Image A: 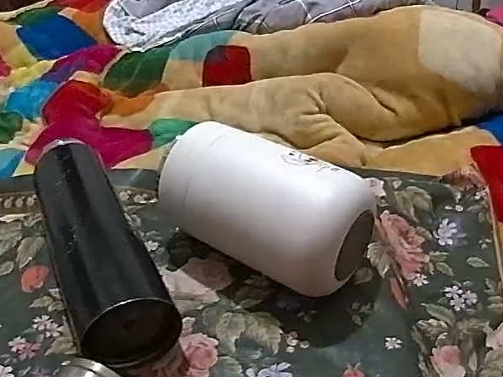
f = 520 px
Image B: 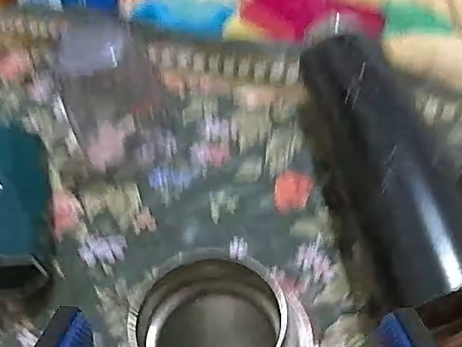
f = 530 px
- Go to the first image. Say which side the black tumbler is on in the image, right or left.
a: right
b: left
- b
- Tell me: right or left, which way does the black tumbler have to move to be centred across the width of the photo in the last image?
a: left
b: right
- a
